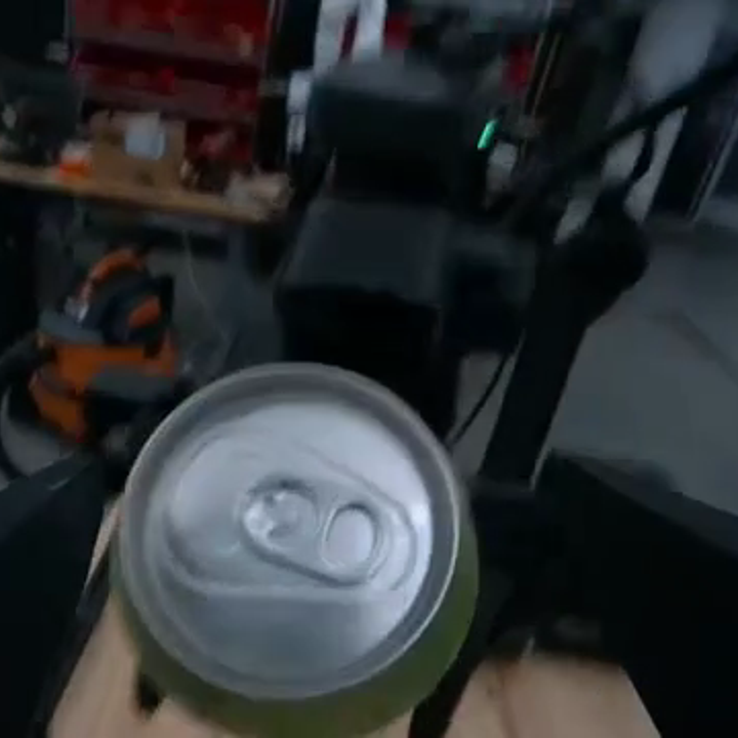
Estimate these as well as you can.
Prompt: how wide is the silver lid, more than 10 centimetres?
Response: Nope

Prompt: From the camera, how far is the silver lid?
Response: 12.1 centimetres

